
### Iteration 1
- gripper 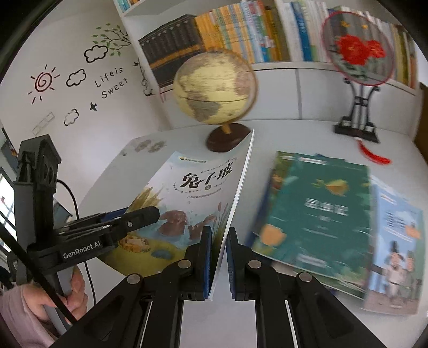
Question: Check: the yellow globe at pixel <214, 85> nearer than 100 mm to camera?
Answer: No.


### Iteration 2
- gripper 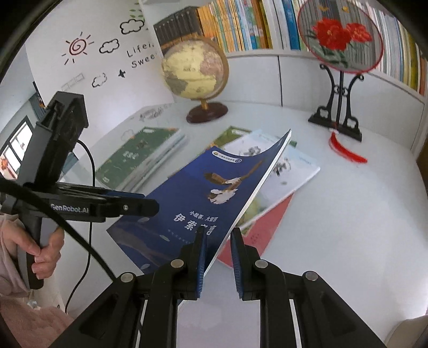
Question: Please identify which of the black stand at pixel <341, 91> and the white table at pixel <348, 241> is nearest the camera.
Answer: The white table.

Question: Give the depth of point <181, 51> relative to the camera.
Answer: 293 mm.

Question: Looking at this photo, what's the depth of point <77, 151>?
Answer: 1150 mm.

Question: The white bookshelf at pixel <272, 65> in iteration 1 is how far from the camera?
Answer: 349 mm.

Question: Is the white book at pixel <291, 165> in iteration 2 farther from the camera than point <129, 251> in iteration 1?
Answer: Yes.

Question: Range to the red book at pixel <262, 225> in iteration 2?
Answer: 209 mm.

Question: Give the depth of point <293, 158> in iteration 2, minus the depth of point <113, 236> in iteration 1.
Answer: 152 mm.

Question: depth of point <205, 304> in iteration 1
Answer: 198 mm.

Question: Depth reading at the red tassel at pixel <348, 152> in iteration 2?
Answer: 256 mm.

